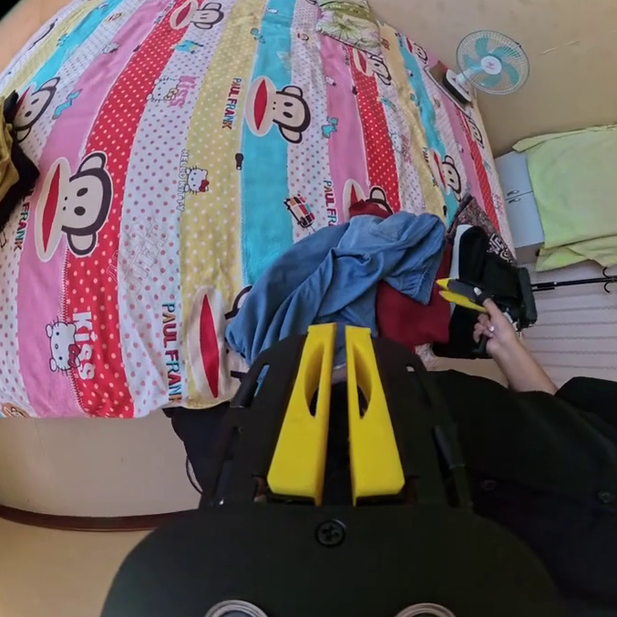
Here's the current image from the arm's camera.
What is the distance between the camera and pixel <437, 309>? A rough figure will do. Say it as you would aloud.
Fifty-one centimetres.
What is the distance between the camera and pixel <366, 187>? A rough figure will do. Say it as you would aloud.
Fifty-six centimetres.
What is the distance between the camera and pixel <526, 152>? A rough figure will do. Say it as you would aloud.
One hundred thirteen centimetres.
